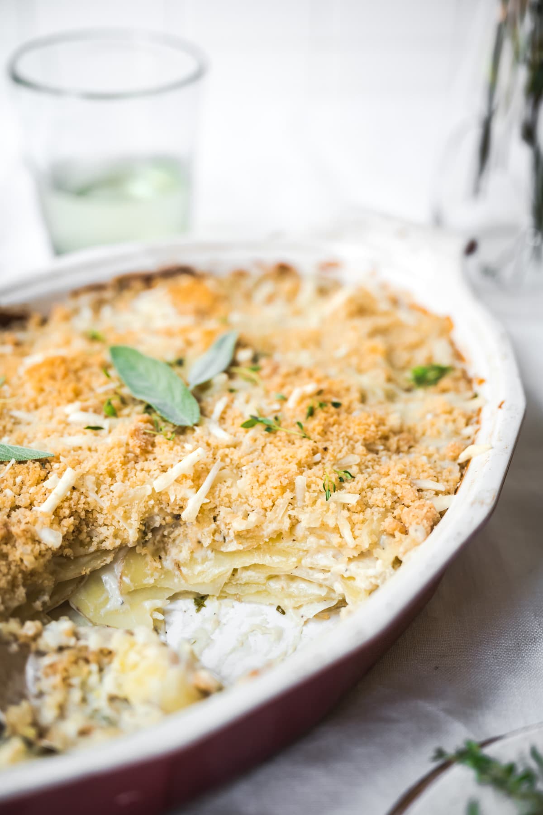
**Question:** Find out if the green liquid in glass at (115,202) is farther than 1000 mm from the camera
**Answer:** No.

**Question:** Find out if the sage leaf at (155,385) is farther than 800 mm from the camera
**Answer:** No.

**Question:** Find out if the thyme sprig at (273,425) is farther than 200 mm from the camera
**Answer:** Yes.

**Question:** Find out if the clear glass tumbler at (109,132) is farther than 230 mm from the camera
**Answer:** Yes.

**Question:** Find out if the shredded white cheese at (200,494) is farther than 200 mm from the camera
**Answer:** Yes.

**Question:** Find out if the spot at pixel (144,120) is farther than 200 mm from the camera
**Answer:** Yes.

